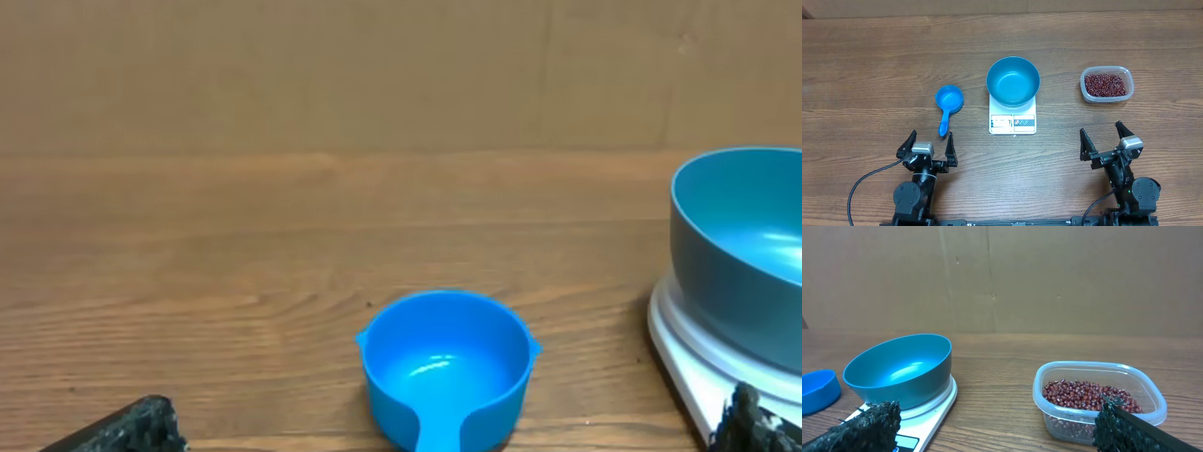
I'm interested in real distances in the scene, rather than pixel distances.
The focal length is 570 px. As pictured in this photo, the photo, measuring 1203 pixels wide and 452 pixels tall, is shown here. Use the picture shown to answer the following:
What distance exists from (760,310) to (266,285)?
0.311 meters

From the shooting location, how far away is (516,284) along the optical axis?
0.403 m

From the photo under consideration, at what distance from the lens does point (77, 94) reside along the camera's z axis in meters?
0.599

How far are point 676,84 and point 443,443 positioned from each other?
0.511 meters

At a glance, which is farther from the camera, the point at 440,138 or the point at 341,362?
the point at 440,138

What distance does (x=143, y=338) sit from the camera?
14.54 inches

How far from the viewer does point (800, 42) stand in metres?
0.560

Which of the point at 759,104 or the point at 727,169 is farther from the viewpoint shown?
the point at 759,104

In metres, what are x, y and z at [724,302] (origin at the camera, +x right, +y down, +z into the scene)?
(0.162, 0.039, 0.265)

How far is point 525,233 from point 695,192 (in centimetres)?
15.1

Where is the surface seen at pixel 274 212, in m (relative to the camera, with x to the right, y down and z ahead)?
(-0.110, -0.011, 0.508)

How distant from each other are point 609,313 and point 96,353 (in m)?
0.326

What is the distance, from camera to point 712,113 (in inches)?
23.59

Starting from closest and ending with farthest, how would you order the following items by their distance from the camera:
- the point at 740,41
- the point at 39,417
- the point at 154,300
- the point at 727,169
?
the point at 39,417 → the point at 727,169 → the point at 154,300 → the point at 740,41

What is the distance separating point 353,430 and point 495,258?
0.185m

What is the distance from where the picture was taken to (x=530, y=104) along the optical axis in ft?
1.961

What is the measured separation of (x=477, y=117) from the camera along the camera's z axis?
60.5cm

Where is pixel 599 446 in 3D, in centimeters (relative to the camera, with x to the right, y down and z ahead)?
(10.3, 11.4, 28.2)

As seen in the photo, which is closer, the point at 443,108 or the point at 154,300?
the point at 154,300

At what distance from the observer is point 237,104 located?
60.2 cm

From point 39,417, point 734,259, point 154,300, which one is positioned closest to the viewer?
point 734,259

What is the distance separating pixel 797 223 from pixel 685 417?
162 mm

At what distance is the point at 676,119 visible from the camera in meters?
0.603
